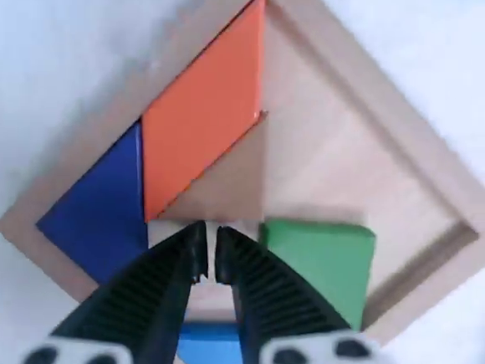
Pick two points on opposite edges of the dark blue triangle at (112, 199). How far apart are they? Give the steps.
Physical span ≈ 2.8 cm
Opposite edges: (86, 173), (147, 234)
Span in the image = sqrt((147 - 86)^2 + (234 - 173)^2) = 86 px
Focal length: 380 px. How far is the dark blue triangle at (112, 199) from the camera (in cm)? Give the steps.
Distance from the camera = focal length * physical span / span in the image = 380 * 2.8 / 86 = 12.4 cm
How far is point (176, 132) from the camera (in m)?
0.116
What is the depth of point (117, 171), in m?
0.119
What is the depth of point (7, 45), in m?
0.111
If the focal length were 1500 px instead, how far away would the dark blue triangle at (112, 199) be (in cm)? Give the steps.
Distance from the camera = focal length * physical span / span in the image = 1500 * 2.8 / 86 = 48.8 cm
